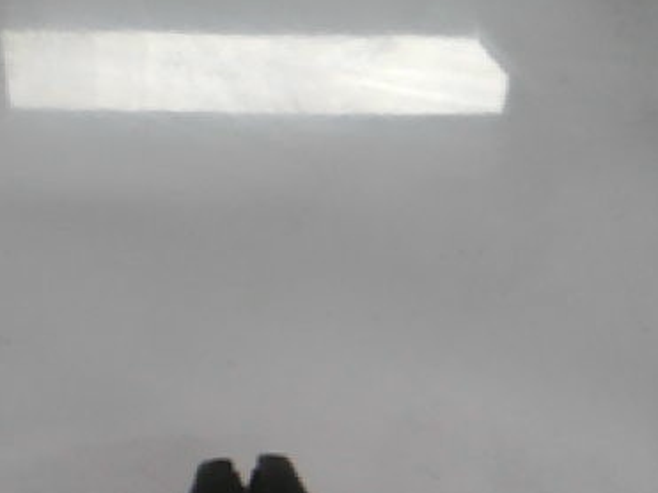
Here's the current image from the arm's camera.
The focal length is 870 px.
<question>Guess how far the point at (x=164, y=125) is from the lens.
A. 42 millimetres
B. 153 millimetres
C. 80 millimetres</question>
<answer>B.</answer>
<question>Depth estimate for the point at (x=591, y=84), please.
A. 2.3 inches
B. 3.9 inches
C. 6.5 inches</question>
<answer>C.</answer>
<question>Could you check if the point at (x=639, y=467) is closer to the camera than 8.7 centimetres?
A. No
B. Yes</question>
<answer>A.</answer>
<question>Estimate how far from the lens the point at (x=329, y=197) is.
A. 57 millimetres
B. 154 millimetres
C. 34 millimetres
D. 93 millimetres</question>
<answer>B.</answer>
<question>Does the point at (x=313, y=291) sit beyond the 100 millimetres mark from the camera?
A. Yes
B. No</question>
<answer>A.</answer>
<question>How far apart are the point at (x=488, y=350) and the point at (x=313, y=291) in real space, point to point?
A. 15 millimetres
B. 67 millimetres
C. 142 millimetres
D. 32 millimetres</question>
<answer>D.</answer>
